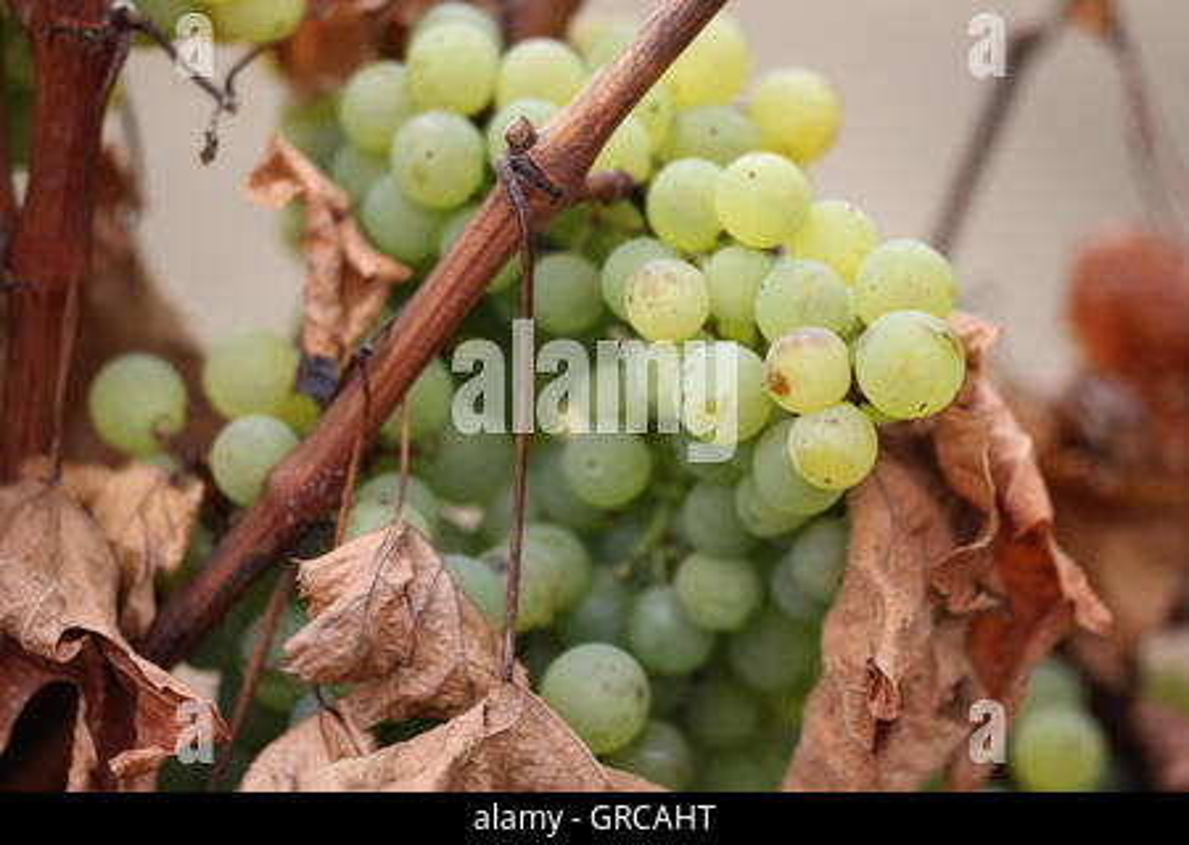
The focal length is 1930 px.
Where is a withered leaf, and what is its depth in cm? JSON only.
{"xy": [395, 629], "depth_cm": 26.1}
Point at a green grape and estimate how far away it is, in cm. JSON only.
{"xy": [910, 365], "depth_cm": 25.0}
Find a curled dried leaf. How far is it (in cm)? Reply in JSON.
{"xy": [326, 254], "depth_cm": 28.9}
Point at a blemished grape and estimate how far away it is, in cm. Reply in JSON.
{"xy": [598, 695], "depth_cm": 26.9}
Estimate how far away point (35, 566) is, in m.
0.27
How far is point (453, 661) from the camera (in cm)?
26.1
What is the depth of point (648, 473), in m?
0.30
